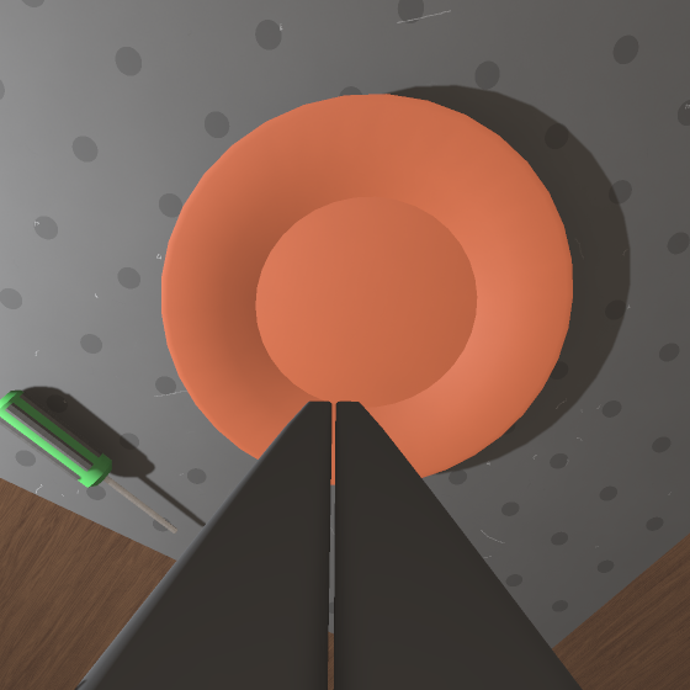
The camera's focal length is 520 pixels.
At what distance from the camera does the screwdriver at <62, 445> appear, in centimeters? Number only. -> 26.8
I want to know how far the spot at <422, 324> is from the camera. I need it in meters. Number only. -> 0.263
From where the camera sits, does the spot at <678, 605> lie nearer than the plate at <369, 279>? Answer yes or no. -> No
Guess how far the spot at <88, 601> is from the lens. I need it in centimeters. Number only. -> 150.5
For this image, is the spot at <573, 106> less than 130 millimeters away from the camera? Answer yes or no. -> No
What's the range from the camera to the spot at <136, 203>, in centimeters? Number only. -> 24.0
